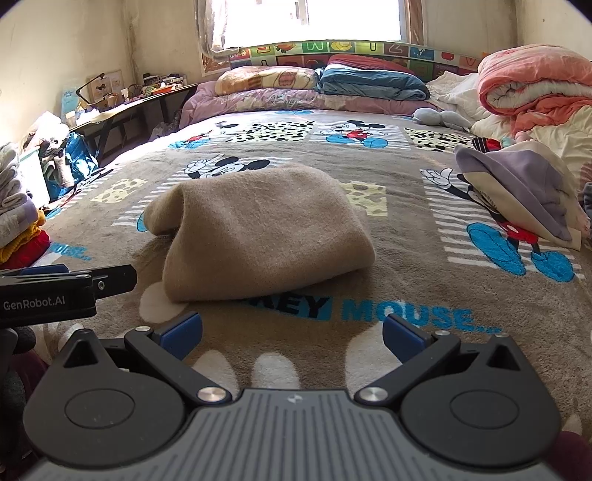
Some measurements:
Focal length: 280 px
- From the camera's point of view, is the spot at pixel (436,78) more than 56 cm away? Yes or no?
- yes
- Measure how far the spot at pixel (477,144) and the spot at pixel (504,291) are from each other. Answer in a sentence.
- They're about 45.8 cm apart.
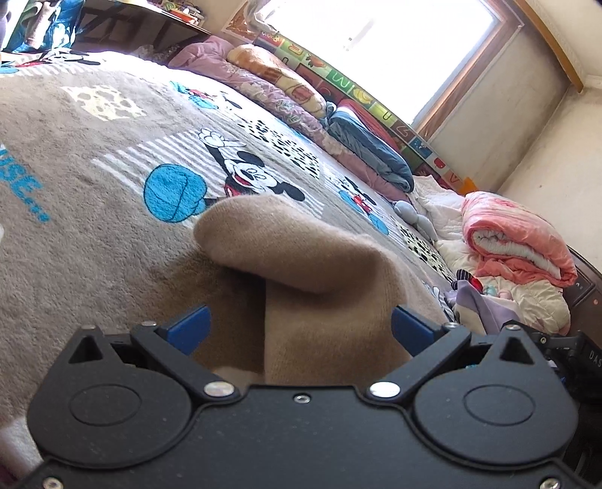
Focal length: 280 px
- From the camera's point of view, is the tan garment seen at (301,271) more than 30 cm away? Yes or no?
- no
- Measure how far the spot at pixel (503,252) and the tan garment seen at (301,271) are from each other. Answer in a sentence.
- They're about 101.6 cm apart.
